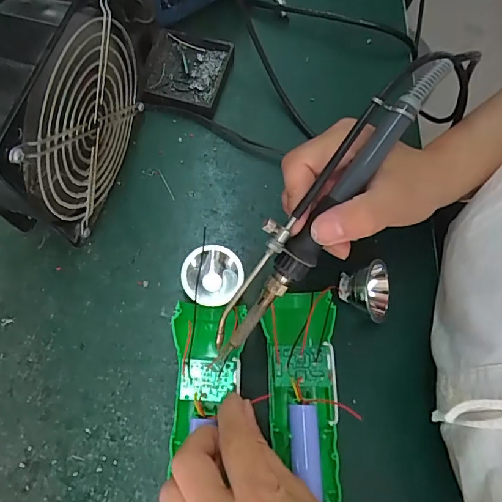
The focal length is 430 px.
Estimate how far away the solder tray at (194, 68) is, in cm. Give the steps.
Edges: (148, 60), (227, 79)
Actual span: about 7.6 cm
Span in the image = sqrt((227 - 148)^2 + (79 - 60)^2) = 81 px
Distance = focal length * actual span / span in the image = 430 * 7.6 / 81 = 40.3 cm
